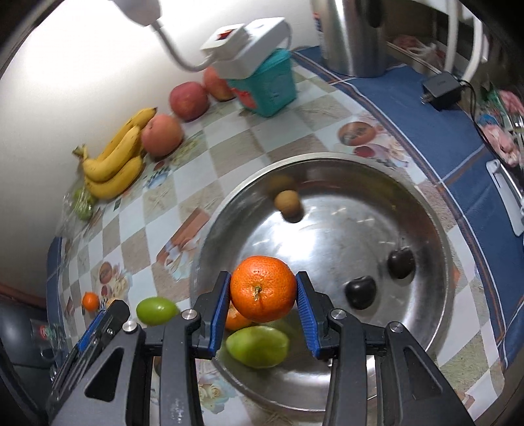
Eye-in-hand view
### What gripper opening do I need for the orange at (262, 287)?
About 3.5 cm, judging by the image.

